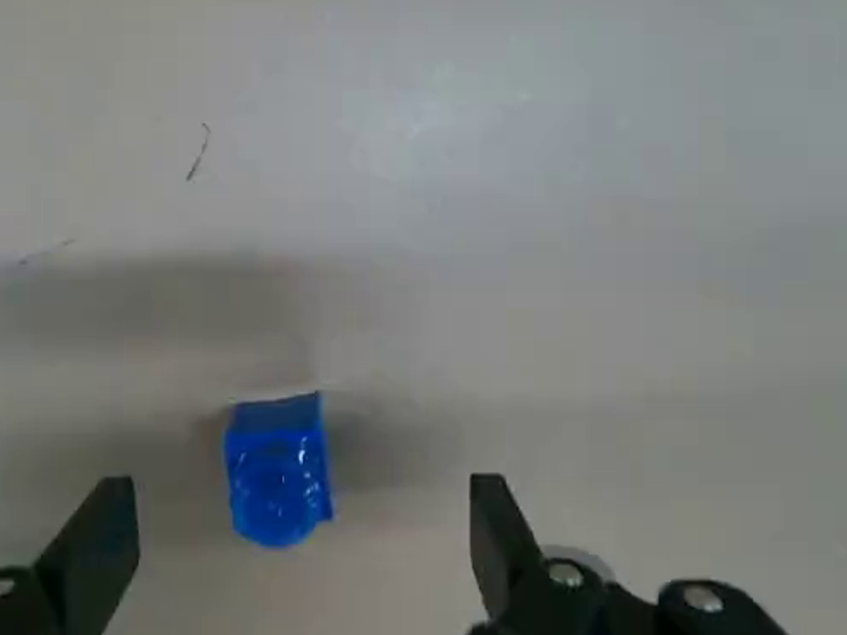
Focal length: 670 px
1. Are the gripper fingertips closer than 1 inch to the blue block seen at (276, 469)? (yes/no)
no
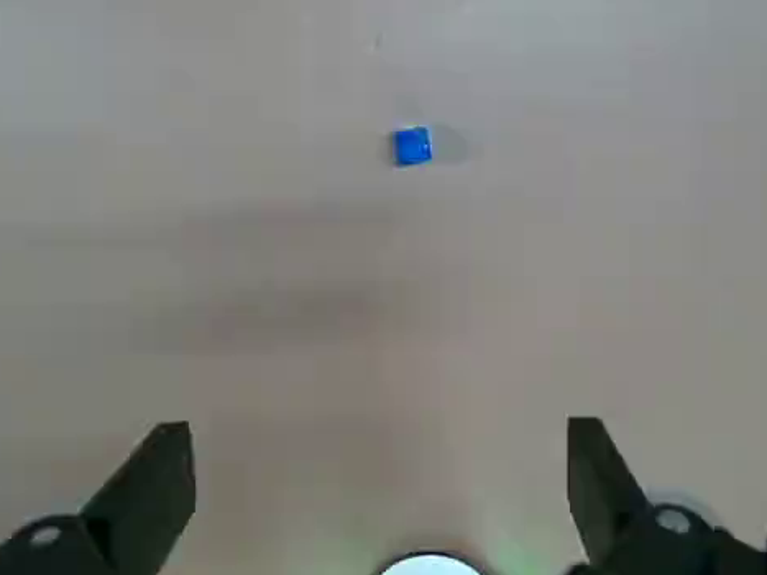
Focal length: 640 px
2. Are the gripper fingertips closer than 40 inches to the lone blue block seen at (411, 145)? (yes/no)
yes
